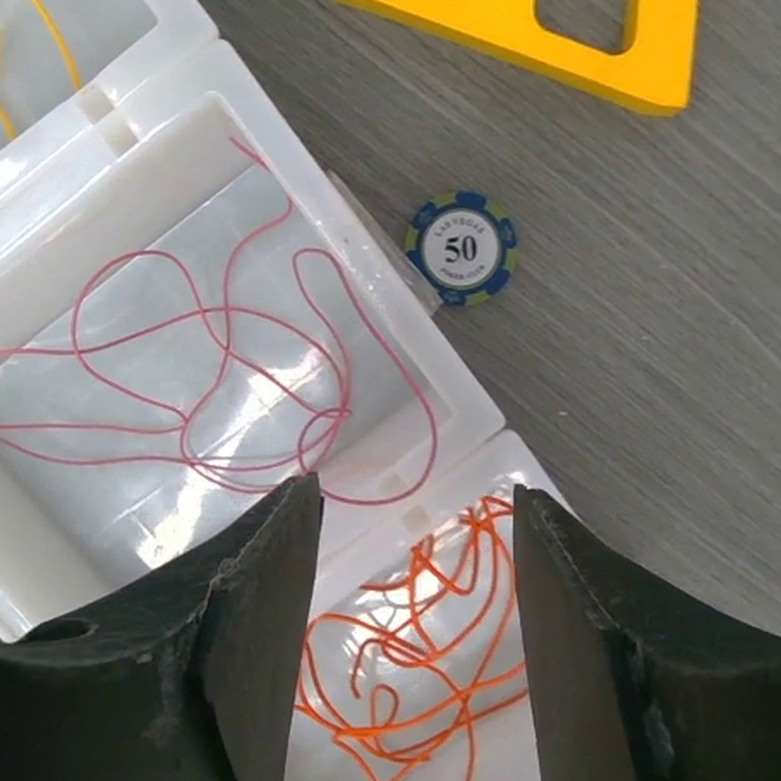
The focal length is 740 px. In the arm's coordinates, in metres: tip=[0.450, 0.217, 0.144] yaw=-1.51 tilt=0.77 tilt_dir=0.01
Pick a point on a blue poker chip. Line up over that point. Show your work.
Blue poker chip: at (462, 241)
Going straight down, the gripper lands at: (407, 453)
Offset right in the image ≈ 0.021 m
Offset up in the image ≈ 0.065 m
Image right, in the arm's axes = (cos(yaw), sin(yaw)) = (cos(-1.51), sin(-1.51)) = (0.061, -0.998)
Image up, in the arm's axes = (-sin(yaw), cos(yaw)) = (0.998, 0.061)
Move = offset right × image right + offset up × image up = 0.021 × (0.061, -0.998) + 0.065 × (0.998, 0.061) = (0.066, -0.017) m
New position = tip + move = (0.450, 0.217) + (0.066, -0.017) = (0.516, 0.200) m
Length of the move = √(0.066² + (-0.017)²) = 0.068 m
Lined up to begin with (within 0.02 m)? 0.068 ≥ 0.02, so no
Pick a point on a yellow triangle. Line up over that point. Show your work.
Yellow triangle: at (639, 78)
Going straight down, the gripper lands at: (407, 453)
Offset right in the image ≈ 0.077 m
Offset up in the image ≈ 0.118 m
Image right, in the arm's axes = (cos(yaw), sin(yaw)) = (cos(-1.51), sin(-1.51)) = (0.061, -0.998)
Image up, in the arm's axes = (-sin(yaw), cos(yaw)) = (0.998, 0.061)
Move = offset right × image right + offset up × image up = 0.077 × (0.061, -0.998) + 0.118 × (0.998, 0.061) = (0.122, -0.070) m
New position = tip + move = (0.450, 0.217) + (0.122, -0.070) = (0.572, 0.147) m
Length of the move = √(0.122² + (-0.070)²) = 0.141 m
Lined up to begin with (within 0.02 m)? 0.141 ≥ 0.02, so no
